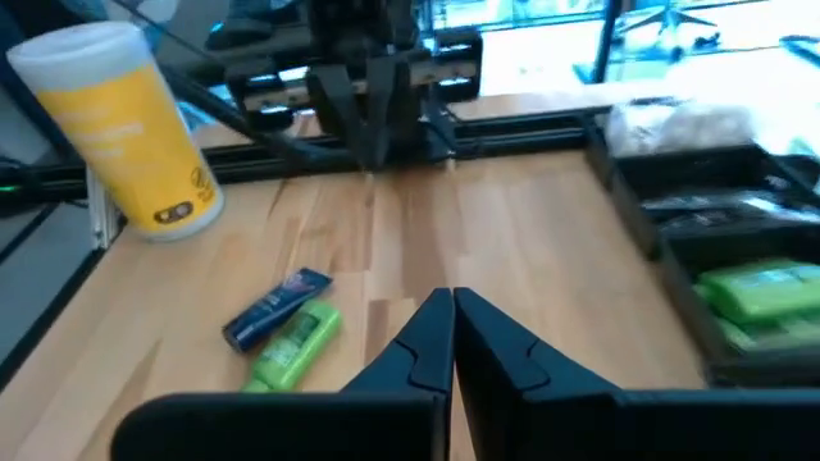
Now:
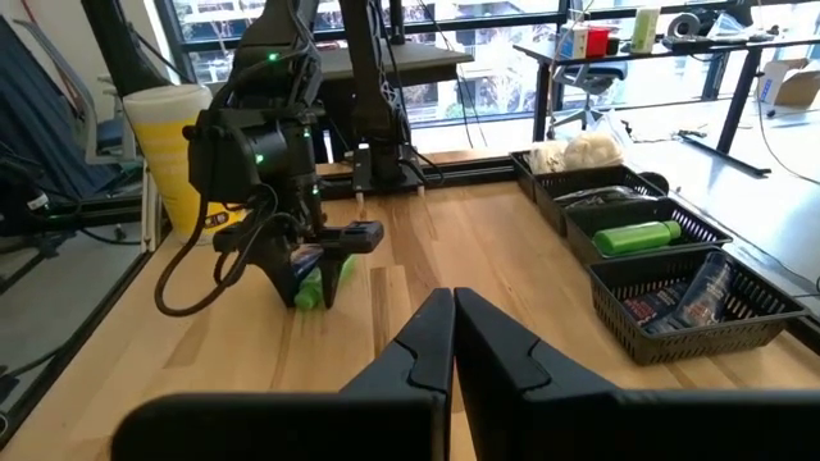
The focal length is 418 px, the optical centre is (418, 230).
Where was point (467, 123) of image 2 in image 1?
[519, 28]
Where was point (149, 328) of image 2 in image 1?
[76, 385]
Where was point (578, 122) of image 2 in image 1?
[656, 25]
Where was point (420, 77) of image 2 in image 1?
out of view
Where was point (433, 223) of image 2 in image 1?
[463, 222]
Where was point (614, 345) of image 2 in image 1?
out of view
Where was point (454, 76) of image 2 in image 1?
out of view
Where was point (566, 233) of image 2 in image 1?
[658, 259]
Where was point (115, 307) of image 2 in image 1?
[45, 344]
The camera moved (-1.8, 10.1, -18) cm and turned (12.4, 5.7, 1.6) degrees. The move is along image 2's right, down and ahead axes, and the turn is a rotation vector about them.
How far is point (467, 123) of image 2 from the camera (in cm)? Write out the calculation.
In image 1: (519, 28)
Lens distortion: small
With the camera's turn undone = (519, 28) rotated by (-12.4, -5.7, -1.6) degrees = (466, 131)
Parallax in y = 131 - 123 = 8 px, too small to triangulate
Estimated depth ≈ 365.8 cm
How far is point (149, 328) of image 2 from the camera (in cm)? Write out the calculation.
In image 1: (76, 385)
Lens distortion: small
With the camera's turn undone = (76, 385) rotated by (-12.4, -5.7, -1.6) degrees = (-44, 535)
Parallax in y = 535 - 328 = 207 px
Pixels from centre = 535 - 230 = 305 px
Depth = (focal length × move down - pixels from centre × move ahead) / parallax = (418 × 10.1 - 305 × (-18)) / 207 = (4221.8 - (-5490)) / 207 = 9711.8 / 207 = 46.9 cm
